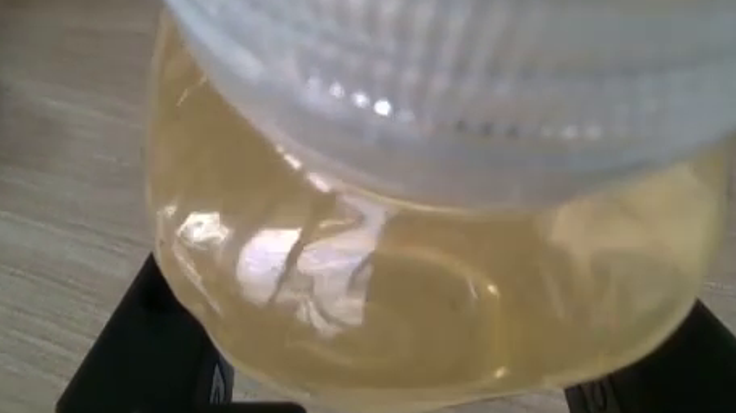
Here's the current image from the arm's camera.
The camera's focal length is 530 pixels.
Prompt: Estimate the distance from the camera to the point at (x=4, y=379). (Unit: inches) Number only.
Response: 10

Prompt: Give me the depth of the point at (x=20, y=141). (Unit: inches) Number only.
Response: 12

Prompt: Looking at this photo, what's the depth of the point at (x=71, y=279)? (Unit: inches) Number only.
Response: 10

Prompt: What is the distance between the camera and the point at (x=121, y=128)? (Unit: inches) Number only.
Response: 11

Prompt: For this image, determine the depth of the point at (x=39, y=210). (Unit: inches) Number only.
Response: 11

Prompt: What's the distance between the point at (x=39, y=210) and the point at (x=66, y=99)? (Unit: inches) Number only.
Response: 3

